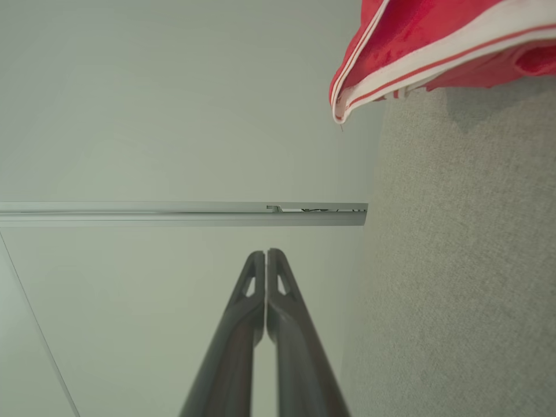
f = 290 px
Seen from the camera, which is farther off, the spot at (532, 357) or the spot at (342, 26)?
The spot at (342, 26).
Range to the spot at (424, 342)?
23.1 cm.
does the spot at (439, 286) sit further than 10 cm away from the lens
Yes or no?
Yes.
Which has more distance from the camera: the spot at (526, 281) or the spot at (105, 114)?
The spot at (105, 114).
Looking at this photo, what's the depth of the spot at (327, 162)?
70.3 cm.
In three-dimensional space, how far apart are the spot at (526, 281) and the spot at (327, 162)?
57.3 cm.
